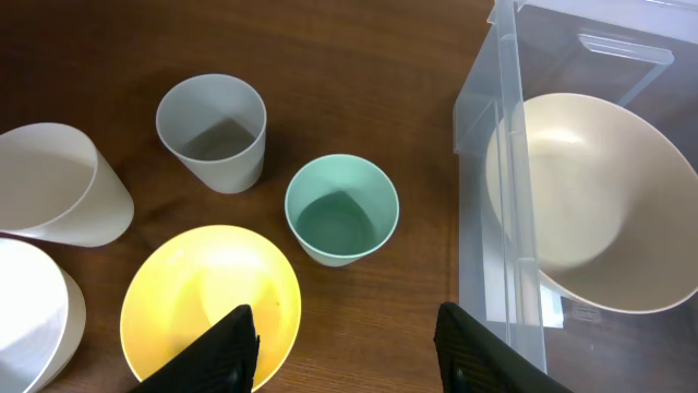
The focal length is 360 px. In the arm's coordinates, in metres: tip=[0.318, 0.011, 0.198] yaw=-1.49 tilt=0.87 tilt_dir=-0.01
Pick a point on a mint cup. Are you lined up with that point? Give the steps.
Mint cup: pixel (343, 205)
Where the gripper would land if it went straight down: (319, 340)
Error right in the image ≈ 0.015 m
Error up in the image ≈ 0.115 m
Image right, in the arm's axes = (cos(yaw), sin(yaw)) = (cos(-1.49), sin(-1.49)) = (0.081, -0.997)
Image up, in the arm's axes = (-sin(yaw), cos(yaw)) = (0.997, 0.081)
Move = error right × image right + error up × image up = 0.015 × (0.081, -0.997) + 0.115 × (0.997, 0.081) = (0.116, -0.006) m
Goal = tip + move = (0.318, 0.011) + (0.116, -0.006) = (0.434, 0.005) m
Length of the move = √(0.116² + (-0.006)²) = 0.116 m
Lined up (within 0.02 m)? 0.116 ≥ 0.02, so no
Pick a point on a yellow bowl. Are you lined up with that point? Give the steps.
Yellow bowl: pixel (219, 269)
Where the gripper would land if it went straight down: (319, 340)
Error right in the image ≈ -0.085 m
Error up in the image ≈ 0.053 m
Image right, in the arm's axes = (cos(yaw), sin(yaw)) = (cos(-1.49), sin(-1.49)) = (0.081, -0.997)
Image up, in the arm's axes = (-sin(yaw), cos(yaw)) = (0.997, 0.081)
Move = error right × image right + error up × image up = -0.085 × (0.081, -0.997) + 0.053 × (0.997, 0.081) = (0.046, 0.089) m
Goal = tip + move = (0.318, 0.011) + (0.046, 0.089) = (0.364, 0.100) m
Length of the move = √(0.046² + 0.089²) = 0.100 m
Lined up (within 0.02 m)? 0.100 ≥ 0.02, so no
